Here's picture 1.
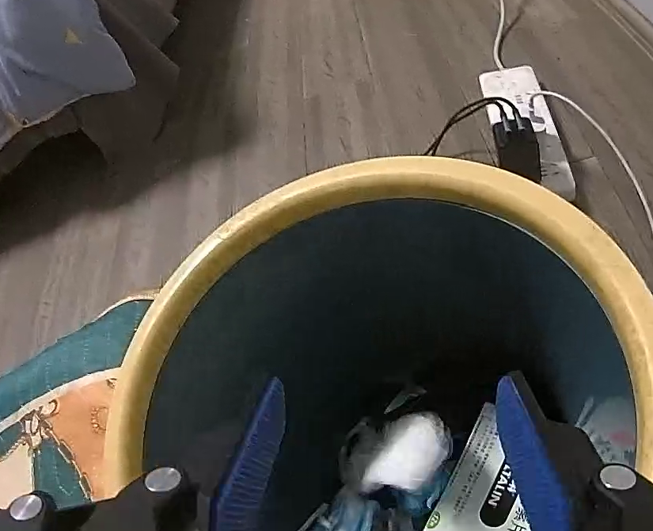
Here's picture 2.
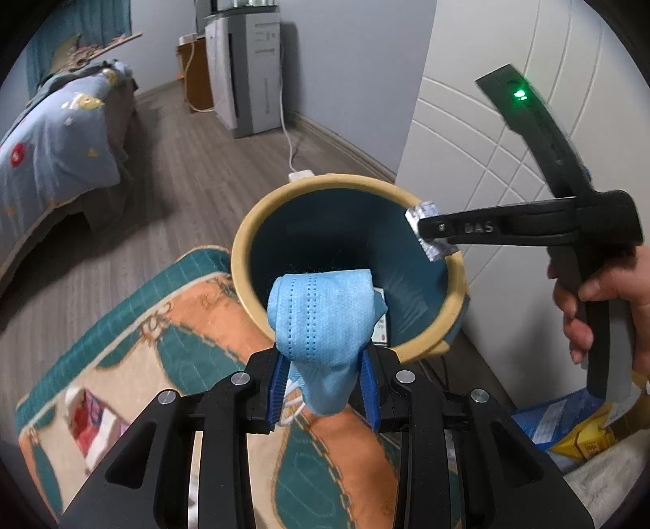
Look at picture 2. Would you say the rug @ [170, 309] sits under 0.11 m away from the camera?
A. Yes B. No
B
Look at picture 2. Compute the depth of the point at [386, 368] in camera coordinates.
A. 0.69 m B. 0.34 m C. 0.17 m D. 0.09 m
D
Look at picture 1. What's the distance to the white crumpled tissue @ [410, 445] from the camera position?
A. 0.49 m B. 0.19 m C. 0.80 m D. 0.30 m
D
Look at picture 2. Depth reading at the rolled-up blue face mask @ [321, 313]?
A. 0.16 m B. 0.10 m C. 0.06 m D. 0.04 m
B
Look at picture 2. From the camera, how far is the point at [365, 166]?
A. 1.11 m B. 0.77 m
B
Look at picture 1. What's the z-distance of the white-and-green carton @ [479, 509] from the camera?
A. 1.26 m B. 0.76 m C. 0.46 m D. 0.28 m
D
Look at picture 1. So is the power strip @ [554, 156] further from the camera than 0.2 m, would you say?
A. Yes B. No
A
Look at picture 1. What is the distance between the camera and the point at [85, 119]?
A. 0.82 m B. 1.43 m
A
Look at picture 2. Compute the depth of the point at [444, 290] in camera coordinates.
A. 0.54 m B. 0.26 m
B
